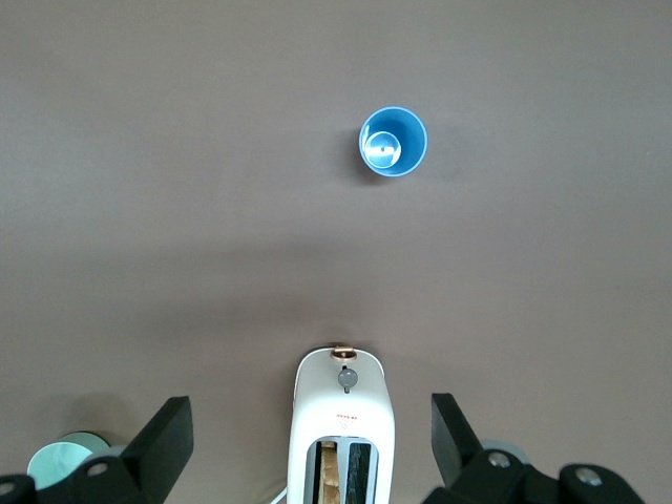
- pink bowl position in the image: Not in the image.
